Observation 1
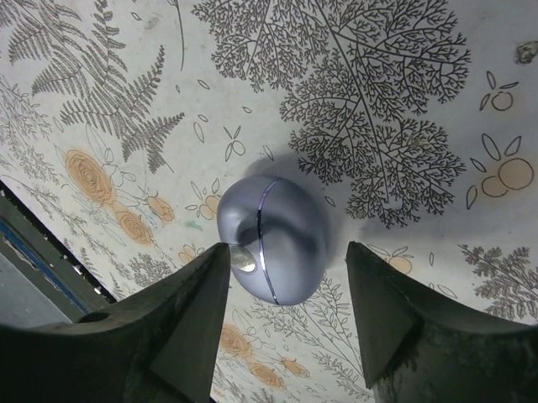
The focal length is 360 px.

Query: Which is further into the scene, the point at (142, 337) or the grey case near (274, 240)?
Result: grey case near (274, 240)
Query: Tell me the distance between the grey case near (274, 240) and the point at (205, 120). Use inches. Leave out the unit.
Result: 2.4
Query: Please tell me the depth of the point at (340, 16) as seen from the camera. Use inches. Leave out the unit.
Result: 4.3
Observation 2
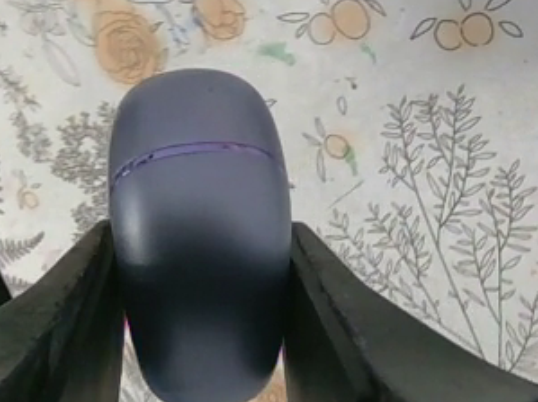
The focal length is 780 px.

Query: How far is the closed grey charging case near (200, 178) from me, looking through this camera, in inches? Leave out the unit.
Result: 4.2
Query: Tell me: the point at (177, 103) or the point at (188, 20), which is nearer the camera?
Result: point at (177, 103)
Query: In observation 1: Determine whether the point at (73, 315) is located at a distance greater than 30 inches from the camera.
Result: No
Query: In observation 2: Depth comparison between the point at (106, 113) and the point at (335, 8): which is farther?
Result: point at (106, 113)
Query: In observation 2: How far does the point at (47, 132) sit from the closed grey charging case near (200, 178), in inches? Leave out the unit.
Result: 8.3
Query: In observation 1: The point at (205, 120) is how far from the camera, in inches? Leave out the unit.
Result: 6.3
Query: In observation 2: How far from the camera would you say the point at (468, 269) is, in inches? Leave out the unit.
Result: 10.1
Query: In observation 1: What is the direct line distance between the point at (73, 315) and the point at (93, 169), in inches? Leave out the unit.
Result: 9.9
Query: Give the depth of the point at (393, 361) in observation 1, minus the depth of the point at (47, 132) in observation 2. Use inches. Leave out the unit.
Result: -8.7
